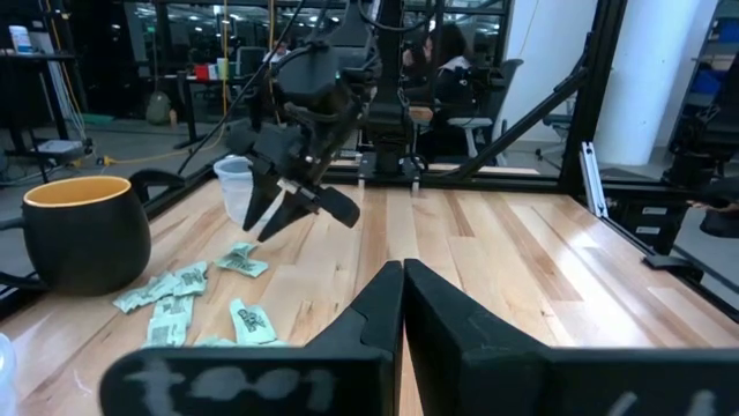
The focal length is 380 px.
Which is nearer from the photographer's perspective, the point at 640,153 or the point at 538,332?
the point at 538,332

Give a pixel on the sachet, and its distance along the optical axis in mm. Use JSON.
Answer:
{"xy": [241, 261], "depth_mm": 464}

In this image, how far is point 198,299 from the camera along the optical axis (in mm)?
392

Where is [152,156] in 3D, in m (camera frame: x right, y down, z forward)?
(-2.040, -0.510, 3.452)

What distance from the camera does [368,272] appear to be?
0.460 m

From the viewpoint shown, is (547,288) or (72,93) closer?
(547,288)

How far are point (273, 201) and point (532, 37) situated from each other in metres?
4.703

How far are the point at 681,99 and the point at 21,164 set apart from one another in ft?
22.419

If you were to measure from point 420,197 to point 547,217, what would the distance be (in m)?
0.228

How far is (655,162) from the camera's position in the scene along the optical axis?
4379 mm

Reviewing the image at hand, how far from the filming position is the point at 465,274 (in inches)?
18.42

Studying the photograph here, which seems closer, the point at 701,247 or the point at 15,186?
the point at 701,247

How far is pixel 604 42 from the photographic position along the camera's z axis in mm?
678

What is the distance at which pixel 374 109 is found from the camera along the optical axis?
694mm

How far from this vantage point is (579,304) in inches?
16.50

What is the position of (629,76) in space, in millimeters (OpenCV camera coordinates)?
(2805, -1466, 4027)

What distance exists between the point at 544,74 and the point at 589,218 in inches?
171.35

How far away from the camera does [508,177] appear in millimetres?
813
